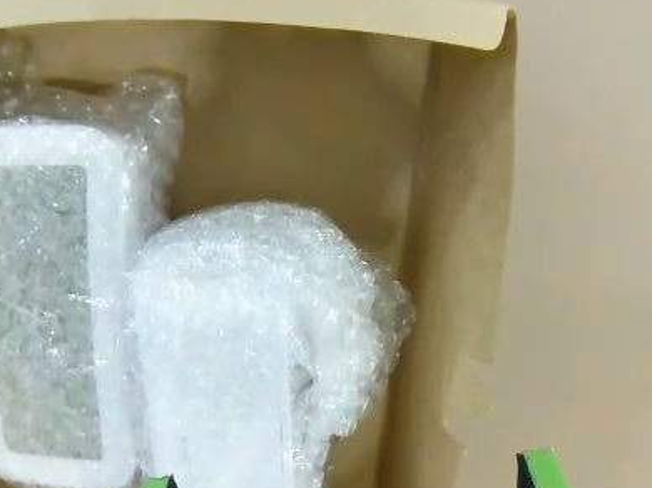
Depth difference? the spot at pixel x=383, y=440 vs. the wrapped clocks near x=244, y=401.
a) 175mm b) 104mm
b) 104mm
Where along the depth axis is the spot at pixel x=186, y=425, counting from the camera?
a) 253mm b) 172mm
b) 172mm
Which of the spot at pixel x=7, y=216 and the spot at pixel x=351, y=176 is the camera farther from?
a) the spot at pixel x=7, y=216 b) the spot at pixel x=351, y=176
b) the spot at pixel x=351, y=176
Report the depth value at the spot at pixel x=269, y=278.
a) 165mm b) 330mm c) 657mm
a) 165mm
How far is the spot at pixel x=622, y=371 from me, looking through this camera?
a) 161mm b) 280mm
b) 280mm
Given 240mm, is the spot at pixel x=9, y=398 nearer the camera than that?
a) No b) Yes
b) Yes
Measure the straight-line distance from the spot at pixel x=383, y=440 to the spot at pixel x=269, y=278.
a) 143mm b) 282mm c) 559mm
a) 143mm
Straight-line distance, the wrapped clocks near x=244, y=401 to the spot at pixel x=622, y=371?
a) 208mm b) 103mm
a) 208mm
